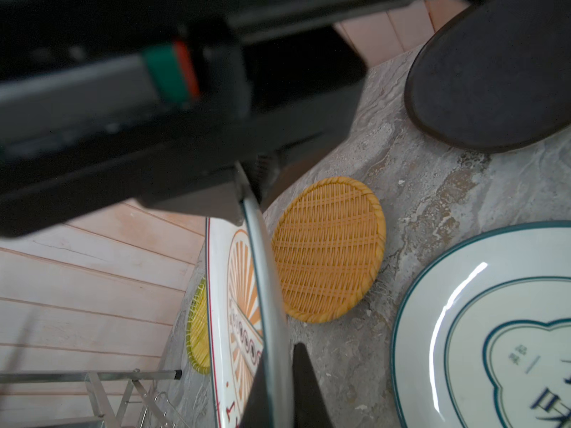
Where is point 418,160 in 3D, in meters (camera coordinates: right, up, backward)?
(0.149, 0.056, -0.271)

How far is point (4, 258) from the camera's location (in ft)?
1.33

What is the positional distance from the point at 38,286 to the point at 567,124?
2.383 feet

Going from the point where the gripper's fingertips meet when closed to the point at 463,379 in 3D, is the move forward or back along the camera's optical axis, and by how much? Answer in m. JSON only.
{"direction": "forward", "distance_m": 0.083}

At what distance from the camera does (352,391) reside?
23.0cm

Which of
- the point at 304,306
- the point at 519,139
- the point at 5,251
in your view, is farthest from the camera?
the point at 5,251

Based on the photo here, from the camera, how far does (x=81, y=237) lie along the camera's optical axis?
0.47m

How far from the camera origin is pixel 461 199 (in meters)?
0.23

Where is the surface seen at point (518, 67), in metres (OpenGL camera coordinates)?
(0.221, 0.130, -0.231)

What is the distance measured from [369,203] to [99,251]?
0.52 m

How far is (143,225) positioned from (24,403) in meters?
0.34

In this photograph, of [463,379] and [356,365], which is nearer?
[463,379]

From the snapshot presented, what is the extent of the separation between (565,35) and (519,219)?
163 millimetres

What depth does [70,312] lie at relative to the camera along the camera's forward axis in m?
0.45

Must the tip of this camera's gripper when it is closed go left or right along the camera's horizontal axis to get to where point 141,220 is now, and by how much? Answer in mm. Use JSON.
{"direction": "left", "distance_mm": 317}

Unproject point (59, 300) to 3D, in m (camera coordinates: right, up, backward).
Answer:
(-0.424, -0.151, -0.445)

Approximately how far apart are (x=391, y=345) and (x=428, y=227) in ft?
0.36

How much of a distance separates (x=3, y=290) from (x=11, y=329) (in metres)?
0.07

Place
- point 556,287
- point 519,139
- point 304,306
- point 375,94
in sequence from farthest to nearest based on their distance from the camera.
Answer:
1. point 375,94
2. point 304,306
3. point 519,139
4. point 556,287

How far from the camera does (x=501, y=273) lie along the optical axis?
18.1 cm

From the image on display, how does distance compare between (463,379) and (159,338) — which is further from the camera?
(159,338)

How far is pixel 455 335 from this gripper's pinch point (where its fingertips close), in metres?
0.17

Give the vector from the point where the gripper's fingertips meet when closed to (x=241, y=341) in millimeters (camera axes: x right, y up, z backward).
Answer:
(-27, -23, -56)

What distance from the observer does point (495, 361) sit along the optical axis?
170mm

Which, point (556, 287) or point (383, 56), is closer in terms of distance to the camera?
point (556, 287)

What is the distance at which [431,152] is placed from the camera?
0.26m

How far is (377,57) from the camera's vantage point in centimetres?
42.1
